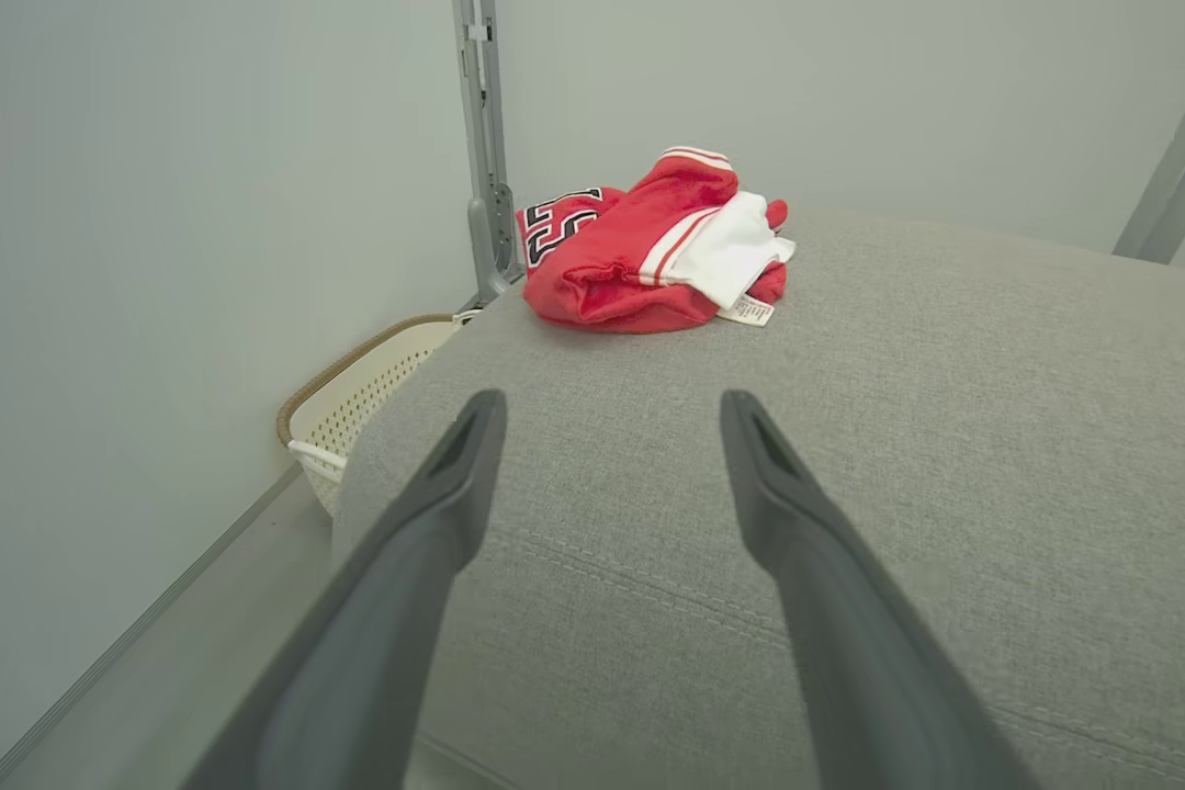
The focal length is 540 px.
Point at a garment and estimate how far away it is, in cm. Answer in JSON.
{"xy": [653, 246], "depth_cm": 35.7}
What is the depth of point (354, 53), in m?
0.591
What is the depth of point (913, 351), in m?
0.312
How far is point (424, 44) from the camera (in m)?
0.702
